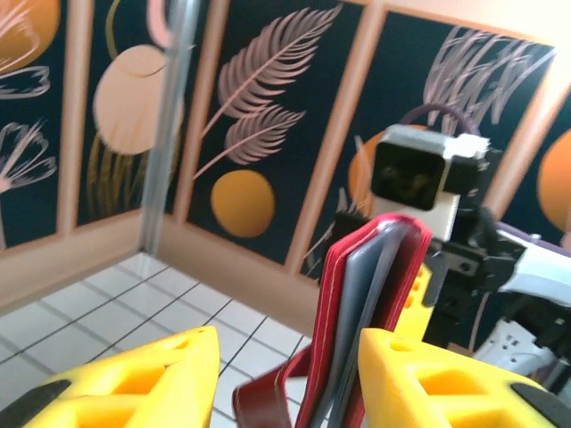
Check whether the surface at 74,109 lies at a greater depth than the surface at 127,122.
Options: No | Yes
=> No
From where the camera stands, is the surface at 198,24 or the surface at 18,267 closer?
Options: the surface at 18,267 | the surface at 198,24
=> the surface at 18,267
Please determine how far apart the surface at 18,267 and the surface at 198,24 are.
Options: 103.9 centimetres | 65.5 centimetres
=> 65.5 centimetres
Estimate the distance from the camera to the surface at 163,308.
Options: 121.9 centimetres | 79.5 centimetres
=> 79.5 centimetres
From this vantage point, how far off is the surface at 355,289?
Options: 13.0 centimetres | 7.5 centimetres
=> 13.0 centimetres
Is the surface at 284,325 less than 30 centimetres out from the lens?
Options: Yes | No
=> No
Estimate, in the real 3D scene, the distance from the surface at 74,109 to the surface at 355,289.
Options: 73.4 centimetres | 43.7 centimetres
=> 73.4 centimetres
